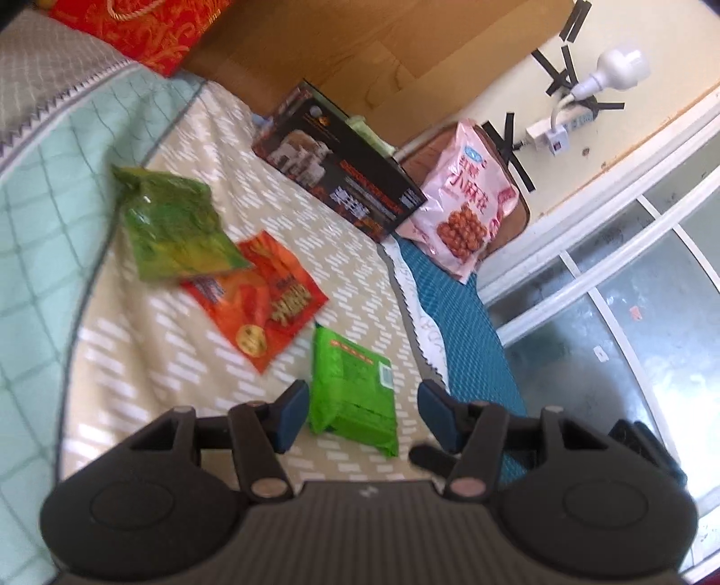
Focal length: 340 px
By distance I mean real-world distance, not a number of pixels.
**Question:** I'm wondering how far point column 627, row 403 is from point column 504, row 251.
**Answer:** Approximately 18.4 inches.

**Question:** Quick one: depth of point column 627, row 403?
**Answer:** Its depth is about 19.4 inches.

**Question:** I'm trying to figure out if point column 190, row 124 or point column 265, row 304 is closer to the camera. Which?
**Answer:** Point column 265, row 304 is nearer the lens.

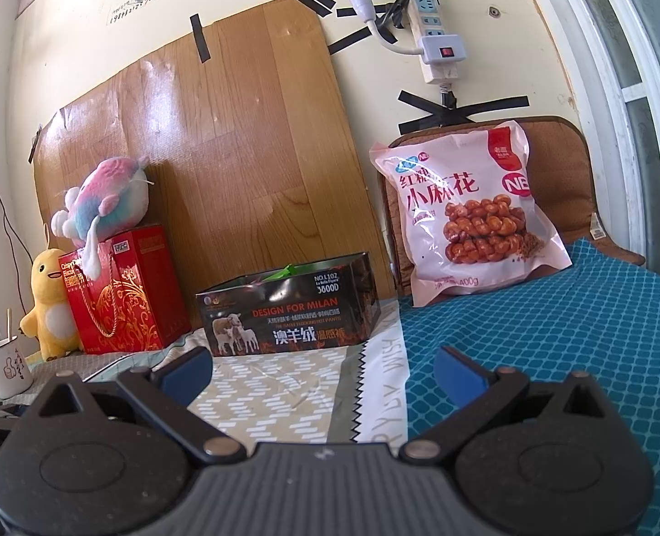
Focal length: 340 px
**Question:** I'm wondering how far point column 137, row 103 is from point column 529, row 215.
**Answer:** Approximately 26.6 inches.

**Question:** Quick one: depth of point column 478, row 416?
**Answer:** Its depth is about 2.5 inches.

**Question:** I'm trying to figure out if point column 377, row 159 or point column 529, row 215 is closer to the camera. Which?
**Answer:** Point column 529, row 215 is nearer the lens.

